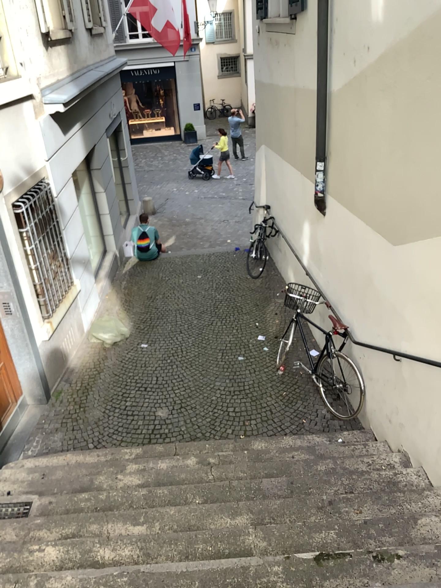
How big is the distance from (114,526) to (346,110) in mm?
3783

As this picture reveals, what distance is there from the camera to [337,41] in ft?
14.5

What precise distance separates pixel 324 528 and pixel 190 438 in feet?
7.30

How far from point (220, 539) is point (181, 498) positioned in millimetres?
660

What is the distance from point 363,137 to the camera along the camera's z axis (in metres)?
4.03

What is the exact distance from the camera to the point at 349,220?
460 centimetres

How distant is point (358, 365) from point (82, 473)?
2.69 m

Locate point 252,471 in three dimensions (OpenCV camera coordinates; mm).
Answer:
(257, 1422, 3816)

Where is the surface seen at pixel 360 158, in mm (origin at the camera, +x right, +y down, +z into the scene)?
(1186, -1085, 4133)

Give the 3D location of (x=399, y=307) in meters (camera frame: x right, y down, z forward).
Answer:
(1.37, 0.15, 3.74)

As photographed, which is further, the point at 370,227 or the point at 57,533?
the point at 370,227

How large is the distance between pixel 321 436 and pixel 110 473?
74.8 inches

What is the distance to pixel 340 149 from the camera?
466cm

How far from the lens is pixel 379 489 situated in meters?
3.32

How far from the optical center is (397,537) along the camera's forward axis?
2.71 m

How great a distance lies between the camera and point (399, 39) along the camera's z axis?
3182 mm

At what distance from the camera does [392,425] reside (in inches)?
156

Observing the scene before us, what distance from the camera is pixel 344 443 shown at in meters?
4.28

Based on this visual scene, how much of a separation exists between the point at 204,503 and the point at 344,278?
2566 millimetres
